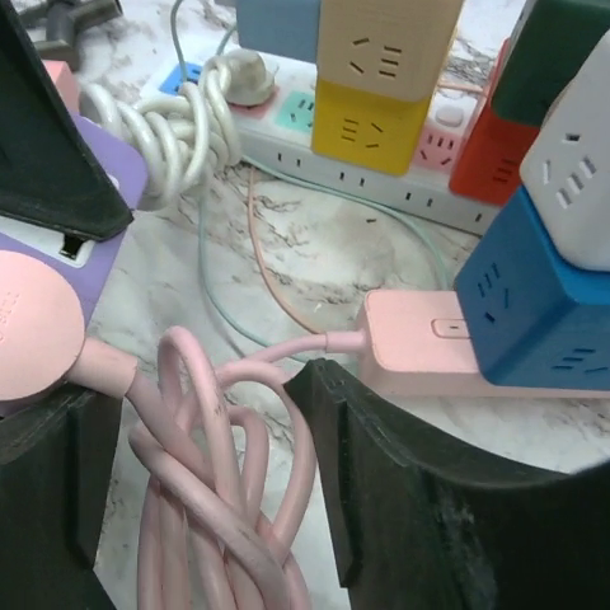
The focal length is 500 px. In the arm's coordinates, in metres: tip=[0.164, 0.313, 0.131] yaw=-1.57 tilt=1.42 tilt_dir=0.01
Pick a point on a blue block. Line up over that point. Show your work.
Blue block: at (552, 324)
Going straight down, the gripper lands at: (216, 373)
Offset right in the image ~ 0.115 m
Offset up in the image ~ 0.023 m
Image right, in the arm's axes = (cos(yaw), sin(yaw)) = (cos(-1.57), sin(-1.57)) = (0.001, -1.000)
Image up, in the arm's axes = (-sin(yaw), cos(yaw)) = (1.000, 0.001)
Move = offset right * image right + offset up * image up = 0.115 * (0.001, -1.000) + 0.023 * (1.000, 0.001) = (0.023, -0.115) m
Target = tip + move = (0.164, 0.313) + (0.023, -0.115) = (0.187, 0.198) m
Length of the move = sqrt(0.023**2 + (-0.115)**2) = 0.117 m
Lined up before the move (within 0.02 m)? 0.117 >= 0.02, so no
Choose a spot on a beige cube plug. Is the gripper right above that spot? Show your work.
Beige cube plug: at (381, 47)
Going straight down, the gripper lands at: (216, 373)
Offset right in the image ~ 0.073 m
Offset up in the image ~ 0.159 m
Image right, in the arm's axes = (cos(yaw), sin(yaw)) = (cos(-1.57), sin(-1.57)) = (0.001, -1.000)
Image up, in the arm's axes = (-sin(yaw), cos(yaw)) = (1.000, 0.001)
Move = offset right * image right + offset up * image up = 0.073 * (0.001, -1.000) + 0.159 * (1.000, 0.001) = (0.159, -0.073) m
Target = tip + move = (0.164, 0.313) + (0.159, -0.073) = (0.323, 0.240) m
Length of the move = sqrt(0.159**2 + (-0.073)**2) = 0.175 m
Lined up (within 0.02 m)? 0.175 >= 0.02, so no
